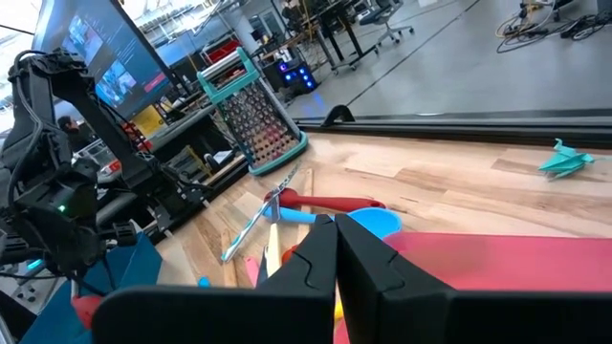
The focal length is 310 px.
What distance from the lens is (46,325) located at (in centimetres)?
51.7

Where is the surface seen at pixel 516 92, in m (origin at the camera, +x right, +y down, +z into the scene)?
(1.425, -0.546, 2.067)

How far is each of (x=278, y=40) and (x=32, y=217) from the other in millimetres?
5190

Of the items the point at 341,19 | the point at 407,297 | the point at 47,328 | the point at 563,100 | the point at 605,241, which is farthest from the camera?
the point at 341,19

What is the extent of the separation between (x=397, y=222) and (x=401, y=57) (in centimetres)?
422.2

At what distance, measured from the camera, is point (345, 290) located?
8.6cm

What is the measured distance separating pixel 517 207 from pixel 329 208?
0.236 metres

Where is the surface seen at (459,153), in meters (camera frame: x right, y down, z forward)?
(0.205, -0.026, 0.411)

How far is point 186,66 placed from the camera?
15.970 ft

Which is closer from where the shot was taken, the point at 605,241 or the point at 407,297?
the point at 407,297

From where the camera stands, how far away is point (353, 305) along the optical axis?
79mm

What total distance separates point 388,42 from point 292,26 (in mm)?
1617

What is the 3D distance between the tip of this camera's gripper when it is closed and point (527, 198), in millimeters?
281

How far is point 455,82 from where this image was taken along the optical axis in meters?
2.658

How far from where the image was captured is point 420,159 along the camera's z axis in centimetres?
44.7

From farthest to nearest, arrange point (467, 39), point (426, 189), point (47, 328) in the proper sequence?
point (467, 39)
point (47, 328)
point (426, 189)

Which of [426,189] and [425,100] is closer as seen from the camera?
[426,189]

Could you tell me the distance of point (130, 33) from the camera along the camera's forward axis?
2.843 ft

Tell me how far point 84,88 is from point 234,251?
469 mm

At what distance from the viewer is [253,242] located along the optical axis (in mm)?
494

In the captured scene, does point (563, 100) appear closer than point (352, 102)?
Yes

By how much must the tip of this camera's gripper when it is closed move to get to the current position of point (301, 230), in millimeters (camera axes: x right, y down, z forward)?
(-17, 64, 334)

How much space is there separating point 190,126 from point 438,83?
244.3 centimetres

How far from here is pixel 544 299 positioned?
0.034 meters

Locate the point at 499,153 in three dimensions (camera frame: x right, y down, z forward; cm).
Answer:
(23.5, -2.4, 37.2)

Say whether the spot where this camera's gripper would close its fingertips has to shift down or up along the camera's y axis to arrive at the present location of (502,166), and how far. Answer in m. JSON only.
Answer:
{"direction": "up", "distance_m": 0.026}

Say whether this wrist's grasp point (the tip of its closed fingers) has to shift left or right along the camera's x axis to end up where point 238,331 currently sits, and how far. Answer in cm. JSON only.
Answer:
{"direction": "left", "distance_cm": 1.8}
